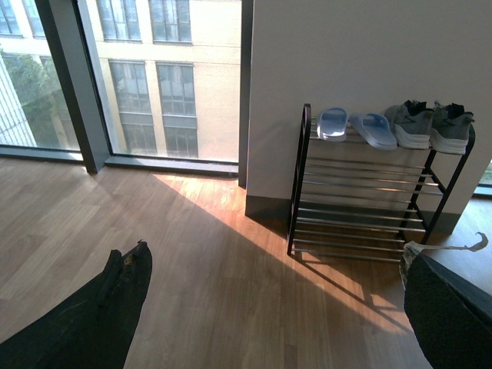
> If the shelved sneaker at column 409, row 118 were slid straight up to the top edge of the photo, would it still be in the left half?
No.
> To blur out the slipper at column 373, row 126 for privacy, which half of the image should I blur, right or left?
Right.
